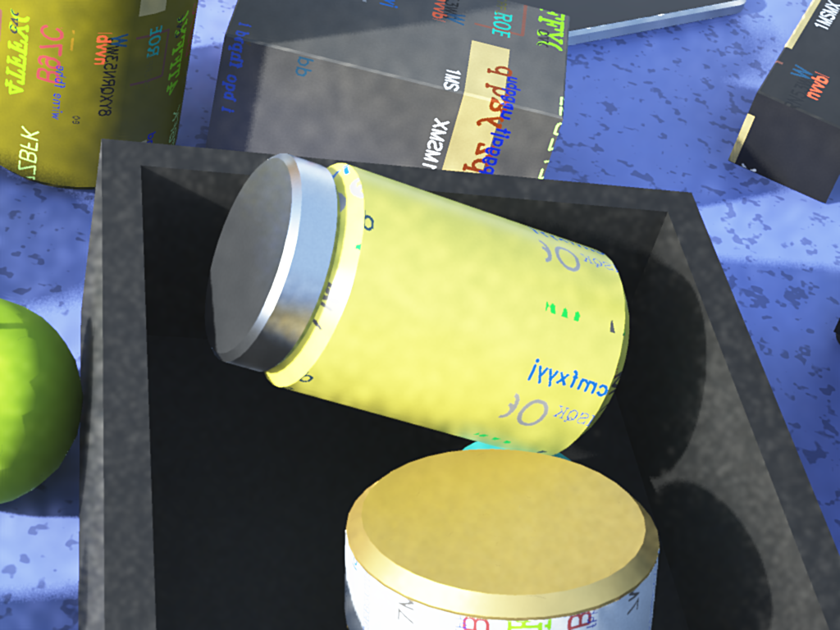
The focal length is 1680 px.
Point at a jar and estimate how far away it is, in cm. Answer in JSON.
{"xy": [415, 307], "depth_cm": 47.0}
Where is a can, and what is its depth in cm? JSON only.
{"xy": [499, 547], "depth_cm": 44.2}
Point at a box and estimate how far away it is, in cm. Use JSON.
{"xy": [394, 83], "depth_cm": 61.9}
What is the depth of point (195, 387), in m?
0.558
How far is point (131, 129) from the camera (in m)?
0.608
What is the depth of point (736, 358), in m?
0.517
